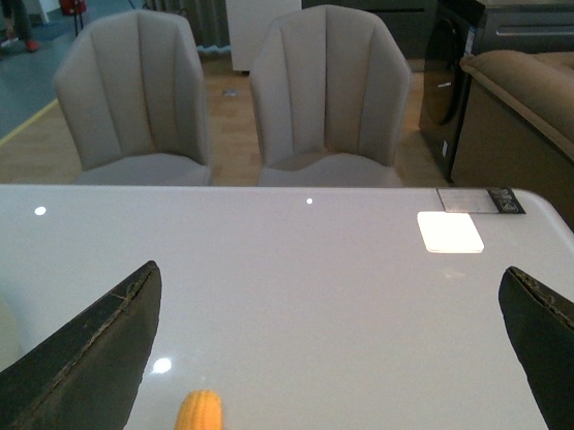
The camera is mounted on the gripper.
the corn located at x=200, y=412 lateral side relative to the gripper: left
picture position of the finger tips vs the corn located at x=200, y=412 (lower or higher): higher
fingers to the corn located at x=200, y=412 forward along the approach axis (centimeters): 14.1
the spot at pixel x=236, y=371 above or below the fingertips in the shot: below
